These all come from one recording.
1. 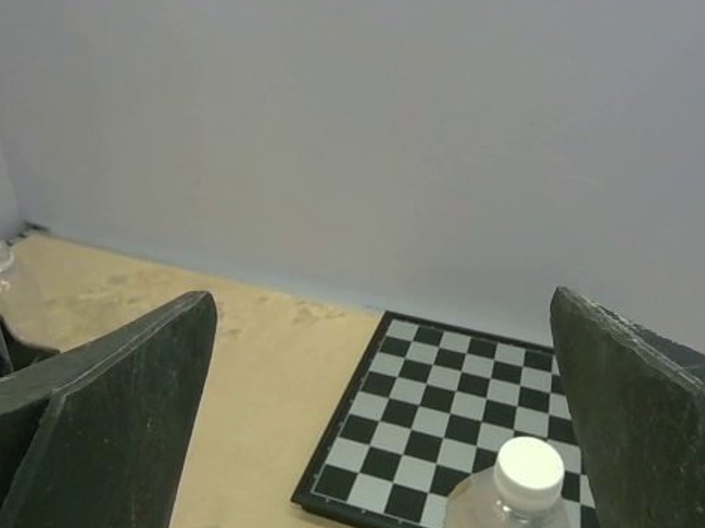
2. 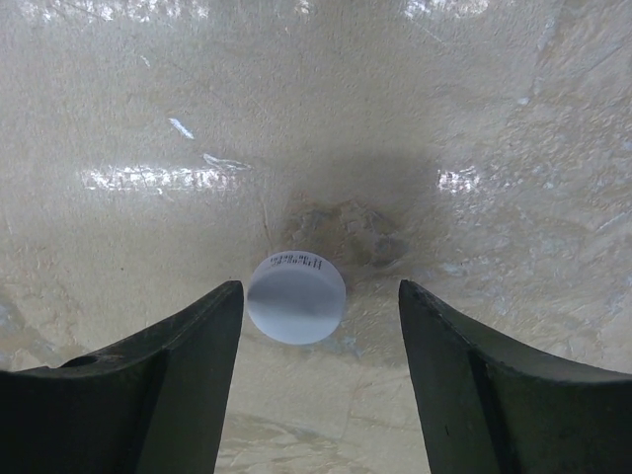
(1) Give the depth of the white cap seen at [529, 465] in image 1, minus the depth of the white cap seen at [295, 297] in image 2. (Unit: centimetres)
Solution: 18.9 centimeters
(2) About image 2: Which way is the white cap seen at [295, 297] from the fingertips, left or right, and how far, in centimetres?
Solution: left 1.0 centimeters
